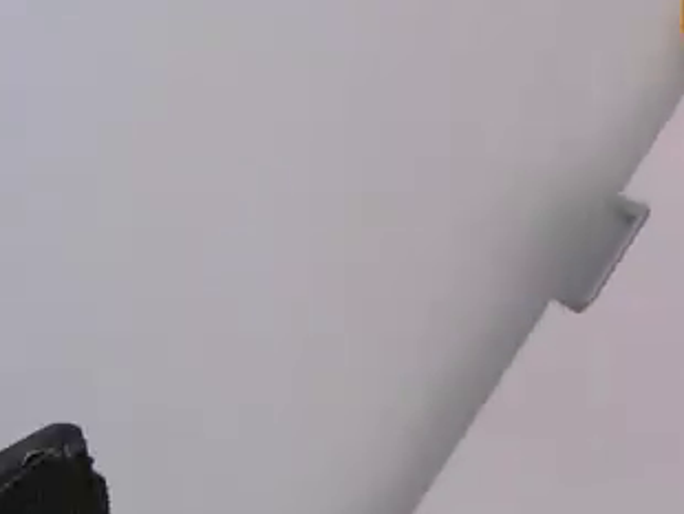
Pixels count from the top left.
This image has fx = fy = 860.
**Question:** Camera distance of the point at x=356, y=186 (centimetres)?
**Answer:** 43.8 centimetres

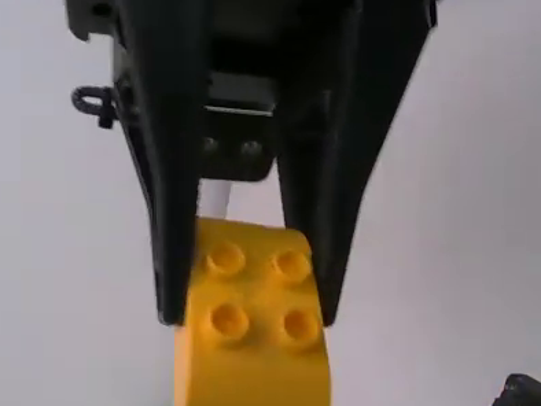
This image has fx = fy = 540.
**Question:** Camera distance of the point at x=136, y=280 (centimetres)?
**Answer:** 51.7 centimetres

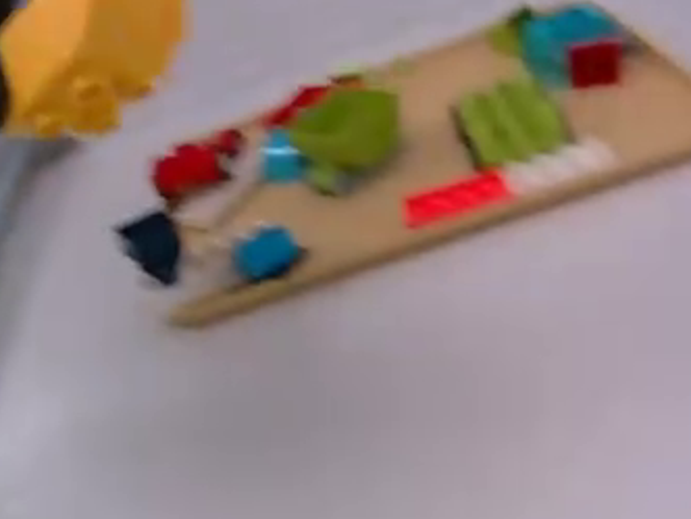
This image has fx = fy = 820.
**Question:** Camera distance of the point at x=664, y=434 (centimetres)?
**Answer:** 34.5 centimetres

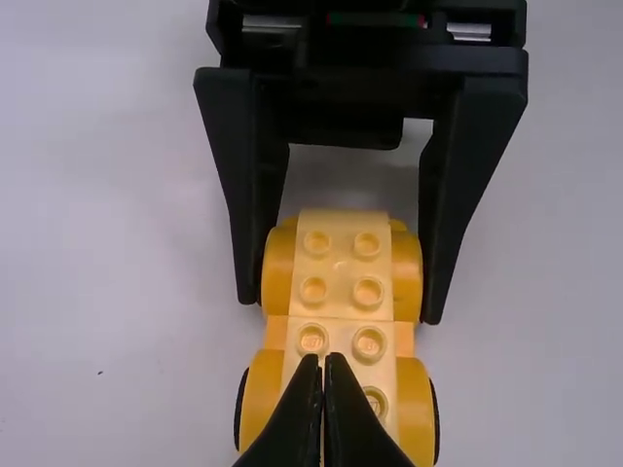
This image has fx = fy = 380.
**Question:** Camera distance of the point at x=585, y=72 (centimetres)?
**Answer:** 22.1 centimetres

